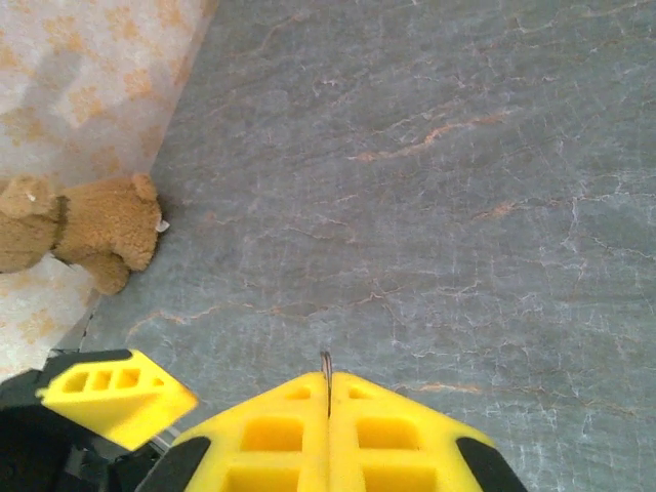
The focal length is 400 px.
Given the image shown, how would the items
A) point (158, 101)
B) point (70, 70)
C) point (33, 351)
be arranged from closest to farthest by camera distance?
point (70, 70)
point (33, 351)
point (158, 101)

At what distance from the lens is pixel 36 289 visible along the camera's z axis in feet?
2.039

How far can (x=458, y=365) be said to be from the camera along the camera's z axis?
1.207 ft

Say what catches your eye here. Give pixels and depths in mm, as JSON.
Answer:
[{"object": "teddy bear", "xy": [92, 231], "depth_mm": 534}]

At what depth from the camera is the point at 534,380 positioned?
0.337 m

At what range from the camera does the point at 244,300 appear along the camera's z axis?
0.501m

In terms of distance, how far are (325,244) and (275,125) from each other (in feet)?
0.642

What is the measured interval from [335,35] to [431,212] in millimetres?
294

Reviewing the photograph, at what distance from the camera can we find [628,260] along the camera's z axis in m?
0.327

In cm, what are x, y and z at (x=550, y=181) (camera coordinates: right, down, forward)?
(20.3, -5.6, 36.9)

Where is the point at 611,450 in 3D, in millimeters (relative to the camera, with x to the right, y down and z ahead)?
(213, 159, 303)

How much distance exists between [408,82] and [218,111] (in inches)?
11.83

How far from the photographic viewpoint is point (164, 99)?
0.724m

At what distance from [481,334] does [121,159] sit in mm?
633

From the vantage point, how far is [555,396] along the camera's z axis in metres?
0.328

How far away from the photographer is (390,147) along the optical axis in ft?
1.500

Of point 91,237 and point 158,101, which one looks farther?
point 158,101

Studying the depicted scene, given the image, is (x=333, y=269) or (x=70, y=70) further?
(x=70, y=70)
